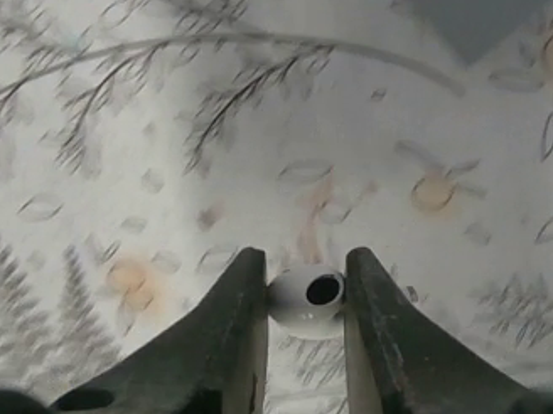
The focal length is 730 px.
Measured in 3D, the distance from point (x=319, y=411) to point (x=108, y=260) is 6.7cm.
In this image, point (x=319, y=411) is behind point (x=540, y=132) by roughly 3.8cm.
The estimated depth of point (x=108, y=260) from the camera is 18.4cm.
